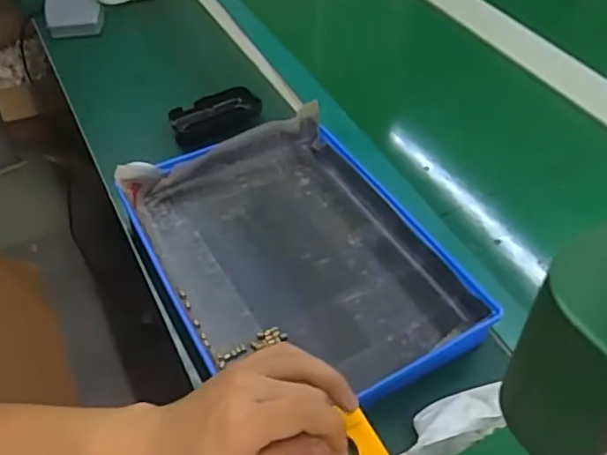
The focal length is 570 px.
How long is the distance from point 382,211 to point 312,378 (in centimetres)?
26.1

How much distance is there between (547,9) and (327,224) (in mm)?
1140

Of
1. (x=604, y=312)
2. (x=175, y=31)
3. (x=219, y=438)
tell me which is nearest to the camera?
(x=604, y=312)

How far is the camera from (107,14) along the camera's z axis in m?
0.89

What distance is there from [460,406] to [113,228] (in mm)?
1279

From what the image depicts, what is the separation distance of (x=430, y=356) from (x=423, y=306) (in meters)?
0.08

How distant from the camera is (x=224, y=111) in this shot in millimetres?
710

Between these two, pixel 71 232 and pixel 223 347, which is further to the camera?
pixel 71 232

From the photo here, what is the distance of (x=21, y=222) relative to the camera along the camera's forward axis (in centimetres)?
162.1

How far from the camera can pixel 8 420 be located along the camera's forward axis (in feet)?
1.32

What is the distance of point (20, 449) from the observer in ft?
1.23

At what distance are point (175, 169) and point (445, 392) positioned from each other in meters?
0.34

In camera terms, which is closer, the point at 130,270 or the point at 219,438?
the point at 219,438

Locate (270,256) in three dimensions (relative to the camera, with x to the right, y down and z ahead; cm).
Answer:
(-3.2, 2.8, 55.9)

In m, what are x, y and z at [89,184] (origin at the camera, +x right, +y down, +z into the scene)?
(-0.580, -0.116, 1.557)

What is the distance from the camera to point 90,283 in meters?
1.47

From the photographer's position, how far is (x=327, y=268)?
0.55 meters

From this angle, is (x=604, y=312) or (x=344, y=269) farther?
(x=344, y=269)

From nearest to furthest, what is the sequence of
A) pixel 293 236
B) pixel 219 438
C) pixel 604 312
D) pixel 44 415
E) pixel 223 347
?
1. pixel 604 312
2. pixel 219 438
3. pixel 44 415
4. pixel 223 347
5. pixel 293 236

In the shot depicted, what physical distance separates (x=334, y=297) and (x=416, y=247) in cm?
9.5

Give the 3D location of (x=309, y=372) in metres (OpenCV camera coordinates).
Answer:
(0.004, 0.093, 0.367)

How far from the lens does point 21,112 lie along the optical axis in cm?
174.1

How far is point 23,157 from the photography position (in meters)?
1.75
